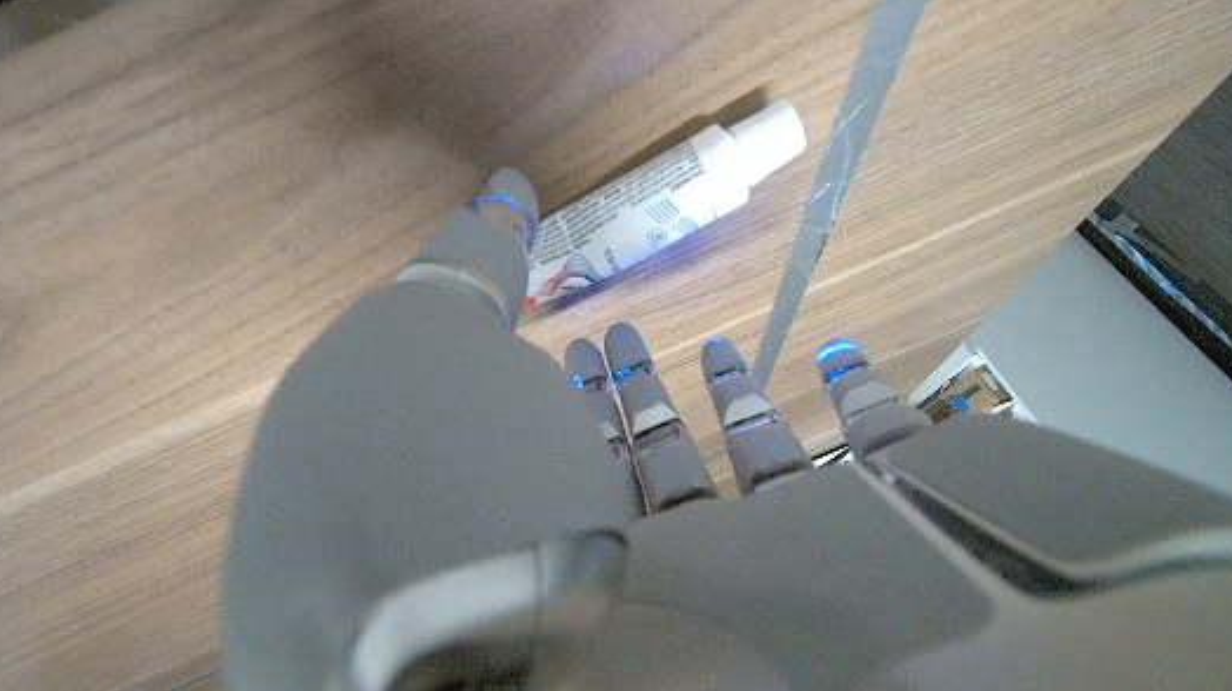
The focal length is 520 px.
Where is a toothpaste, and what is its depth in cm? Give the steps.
Pixel: (654, 210)
Opposite edges: (639, 167), (679, 238)
Span in pixels = √((679 - 639)² + (238 - 167)²) = 81 px
Real span ≈ 2.4 cm
Depth = focal length × real span / span in pixels = 520 × 2.4 / 81 = 15.4 cm
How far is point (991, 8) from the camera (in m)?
0.17
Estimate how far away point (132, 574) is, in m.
0.29
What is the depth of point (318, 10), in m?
0.11
